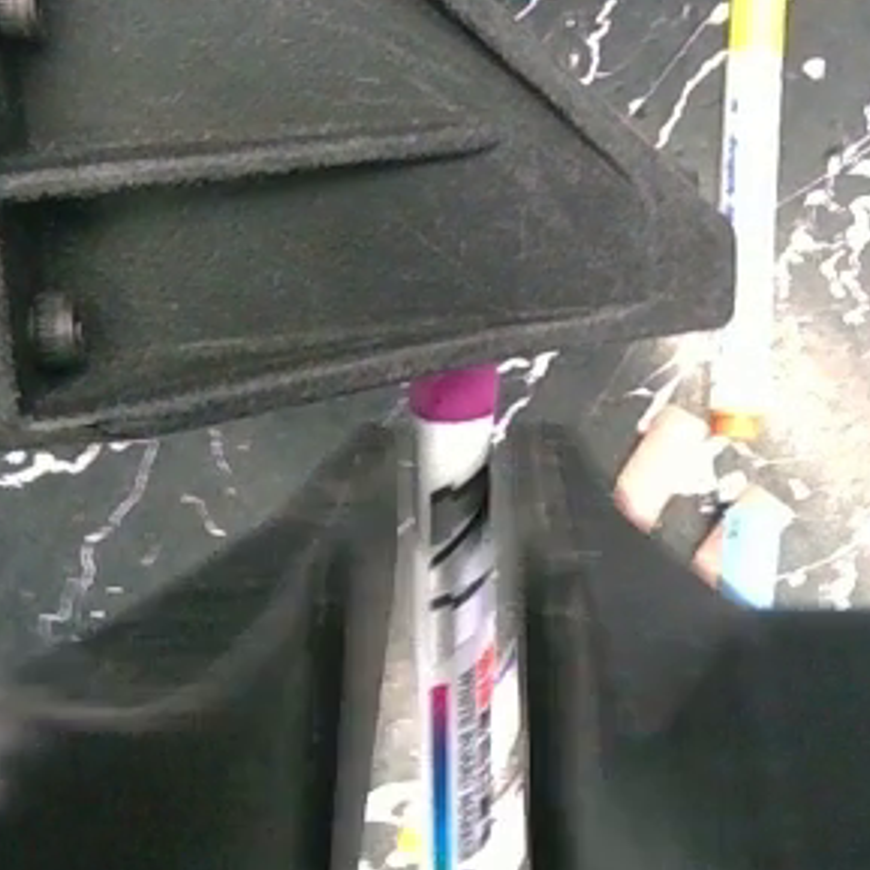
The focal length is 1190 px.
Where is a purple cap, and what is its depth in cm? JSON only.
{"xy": [462, 395], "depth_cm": 14.3}
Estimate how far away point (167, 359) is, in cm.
11.8
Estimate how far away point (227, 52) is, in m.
0.114
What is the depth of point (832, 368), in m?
0.283
